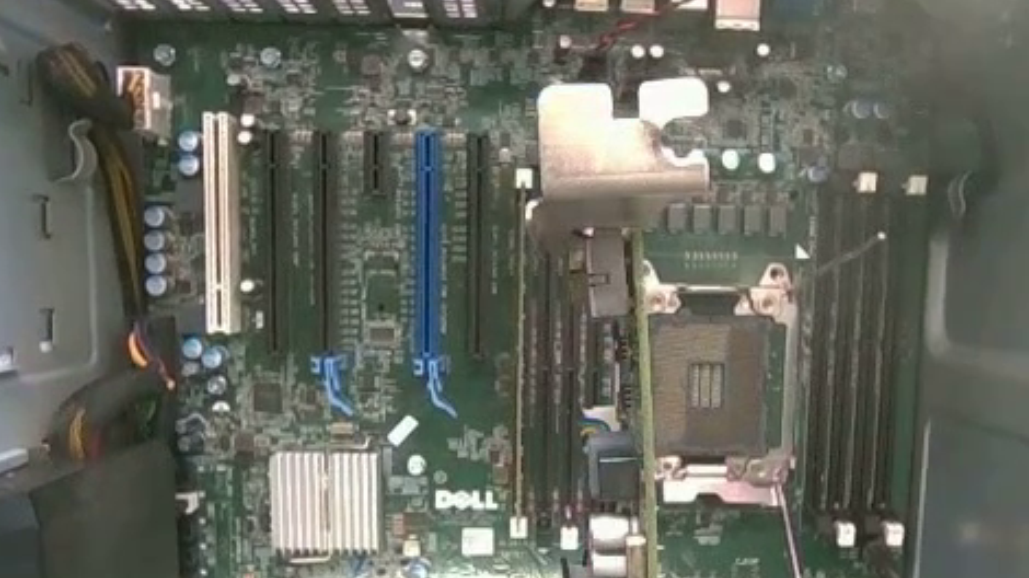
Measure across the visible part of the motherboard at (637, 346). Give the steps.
Real size: about 30.6 cm
Edge pixels: (181, 362), (919, 337)
Size in pixels = sqrt((919 - 181)^2 + (362 - 337)^2) = 738 px
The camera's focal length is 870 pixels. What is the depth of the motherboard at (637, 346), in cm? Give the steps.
Distance from the camera = focal length * real size / size in pixels = 870 * 30.6 / 738 = 36.1 cm
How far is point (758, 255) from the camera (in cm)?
35.6
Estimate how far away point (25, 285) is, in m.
0.278
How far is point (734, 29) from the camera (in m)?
0.343
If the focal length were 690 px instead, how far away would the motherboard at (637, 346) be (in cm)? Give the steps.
Distance from the camera = focal length * real size / size in pixels = 690 * 30.6 / 738 = 28.6 cm
